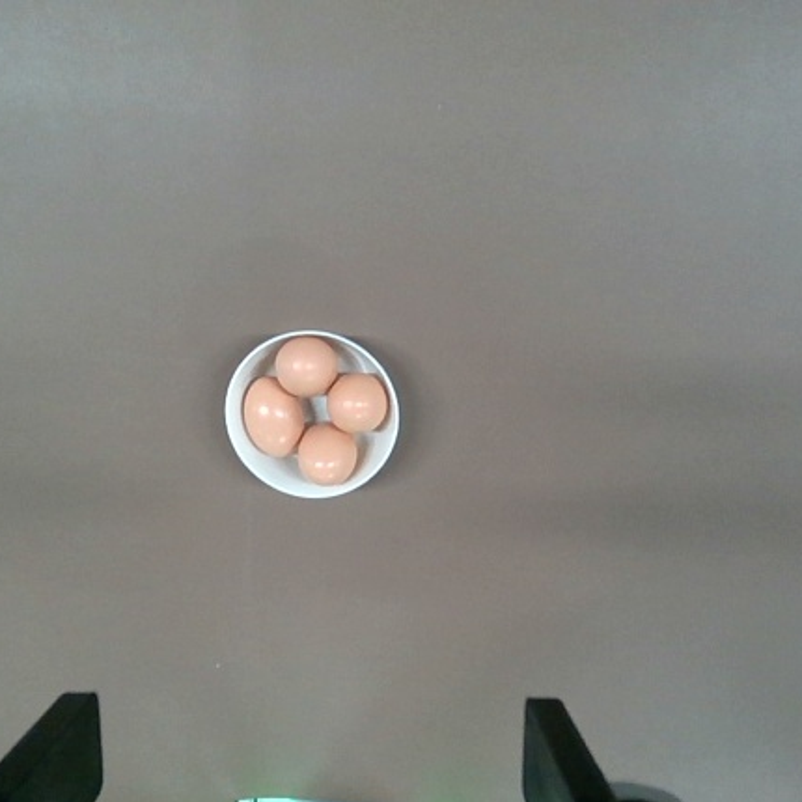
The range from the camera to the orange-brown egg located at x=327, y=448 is 50 centimetres.
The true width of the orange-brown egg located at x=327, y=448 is 4 centimetres.
